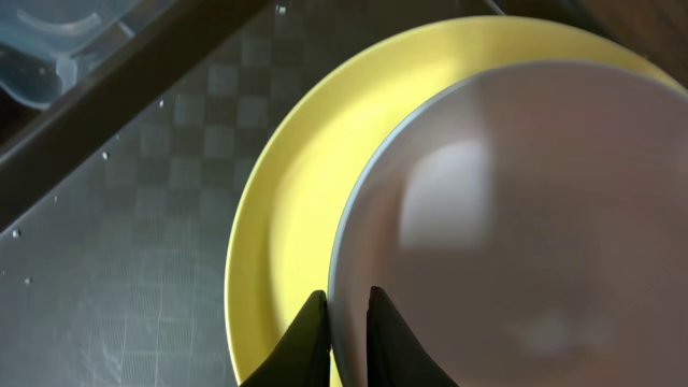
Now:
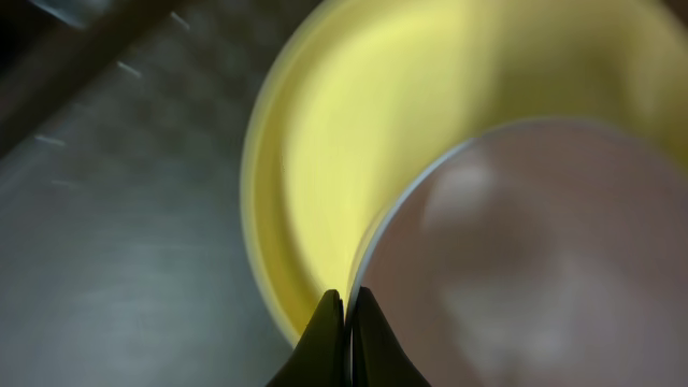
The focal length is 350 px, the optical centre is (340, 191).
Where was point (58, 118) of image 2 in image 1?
[25, 210]
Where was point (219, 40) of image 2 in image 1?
[202, 124]
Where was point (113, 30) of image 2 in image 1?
[89, 117]
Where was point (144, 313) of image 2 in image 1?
out of view
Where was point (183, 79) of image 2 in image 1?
[162, 166]
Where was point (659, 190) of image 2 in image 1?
out of view
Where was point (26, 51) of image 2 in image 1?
out of view
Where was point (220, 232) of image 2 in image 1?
[199, 335]
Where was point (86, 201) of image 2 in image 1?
[51, 302]
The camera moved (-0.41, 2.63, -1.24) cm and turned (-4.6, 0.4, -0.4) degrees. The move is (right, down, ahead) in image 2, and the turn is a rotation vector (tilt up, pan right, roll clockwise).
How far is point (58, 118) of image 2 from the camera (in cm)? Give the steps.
In image 1: (25, 210)
Lens distortion: small
With the camera's turn undone = (25, 210) rotated by (4.6, -0.4, 0.4) degrees = (21, 180)
Disparity in y = 180 − 118 = 62 px
Pixels from centre = 180 − 191 = -11 px
Depth = (focal length × move down − pixels from centre × move ahead) / disparity = (350 × 2.63 − (-11) × (-1.24)) / 62 = (920.5 − 13.64) / 62 = 906.86 / 62 = 14.6 cm
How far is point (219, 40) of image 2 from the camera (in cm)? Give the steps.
In image 1: (202, 124)
Lens distortion: small
With the camera's turn undone = (202, 124) rotated by (4.6, -0.4, 0.4) degrees = (197, 93)
Disparity in y = 93 − 40 = 53 px
Pixels from centre = 93 − 191 = -98 px
Depth = (focal length × move down − pixels from centre × move ahead) / disparity = (350 × 2.63 − (-98) × (-1.24)) / 53 = (920.5 − 121.52) / 53 = 798.98 / 53 = 15.1 cm
